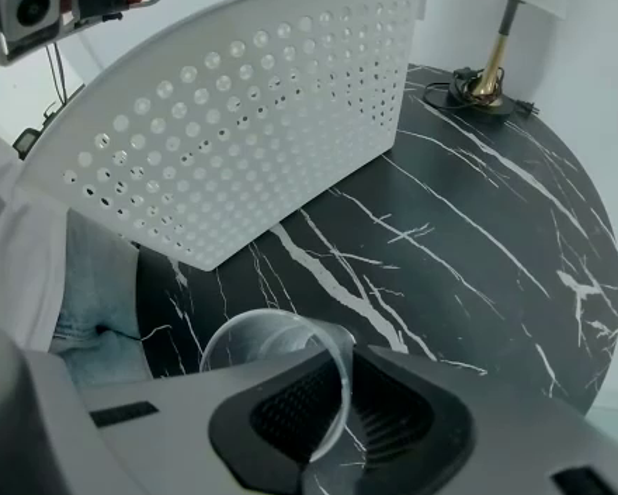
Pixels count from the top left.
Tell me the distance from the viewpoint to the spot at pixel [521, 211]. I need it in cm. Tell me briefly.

Roughly 18.9 cm.

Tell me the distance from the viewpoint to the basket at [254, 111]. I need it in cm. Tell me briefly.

Roughly 13.8 cm.

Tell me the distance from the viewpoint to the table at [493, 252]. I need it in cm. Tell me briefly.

Roughly 18.4 cm.

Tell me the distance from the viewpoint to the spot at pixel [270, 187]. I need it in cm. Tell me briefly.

Roughly 20.9 cm.

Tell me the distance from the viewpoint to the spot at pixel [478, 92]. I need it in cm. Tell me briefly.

Roughly 24.2 cm.

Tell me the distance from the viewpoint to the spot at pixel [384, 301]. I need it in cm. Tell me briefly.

Roughly 20.0 cm.

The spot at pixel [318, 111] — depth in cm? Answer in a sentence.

It's 16.5 cm away.

